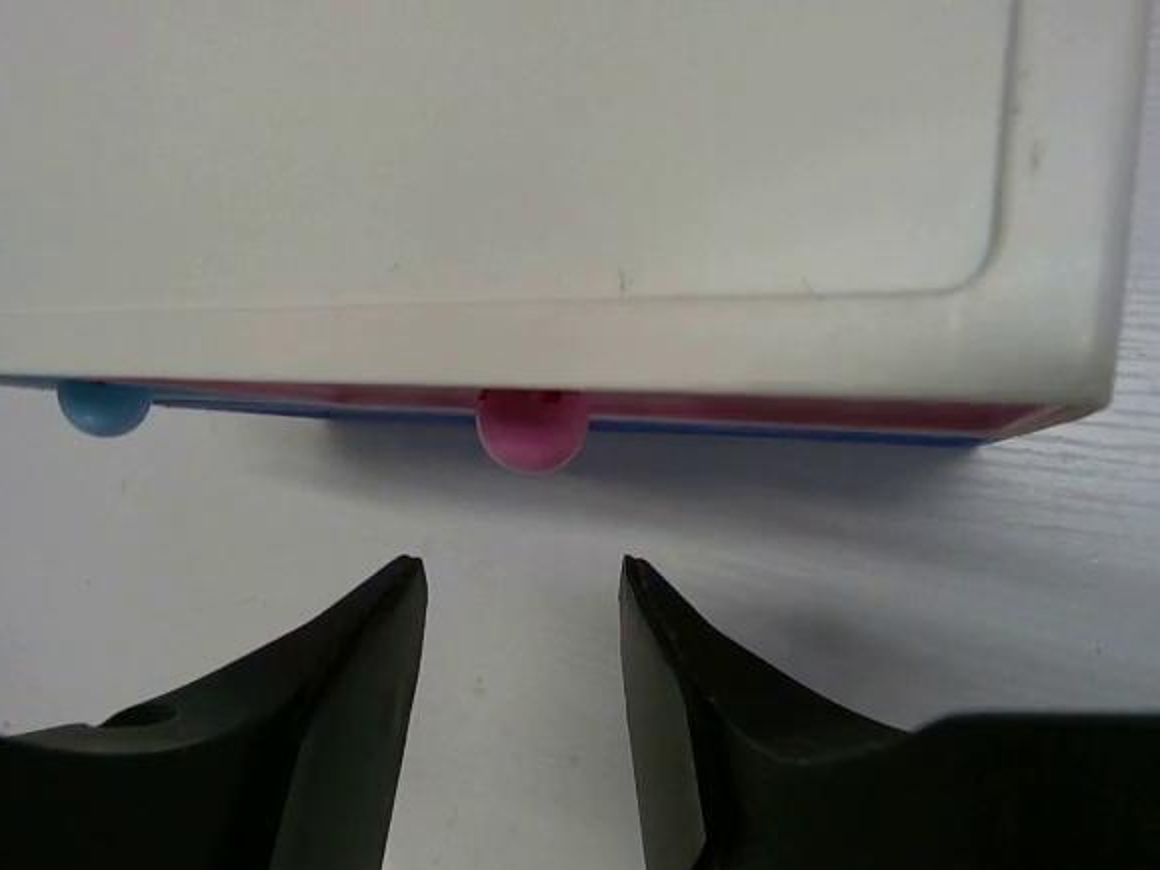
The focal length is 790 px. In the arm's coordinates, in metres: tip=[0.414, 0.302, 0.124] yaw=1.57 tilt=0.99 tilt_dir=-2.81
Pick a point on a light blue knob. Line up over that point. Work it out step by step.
Light blue knob: pixel (99, 409)
Going straight down, the gripper lands at: (686, 554)
Gap right in the image ≈ -0.098 m
Gap up in the image ≈ 0.035 m
Image right, in the arm's axes = (cos(yaw), sin(yaw)) = (cos(1.57), sin(1.57)) = (0.001, 1.000)
Image up, in the arm's axes = (-sin(yaw), cos(yaw)) = (-1.000, 0.001)
Move = gap right × image right + gap up × image up = -0.098 × (0.001, 1.000) + 0.035 × (-1.000, 0.001) = (-0.035, -0.098) m
Goal = tip + move = (0.414, 0.302) + (-0.035, -0.098) = (0.379, 0.204) m
Length of the move = √((-0.035)² + (-0.098)²) = 0.104 m
Lined up already (within 0.02 m)? 0.104 ≥ 0.02, so no
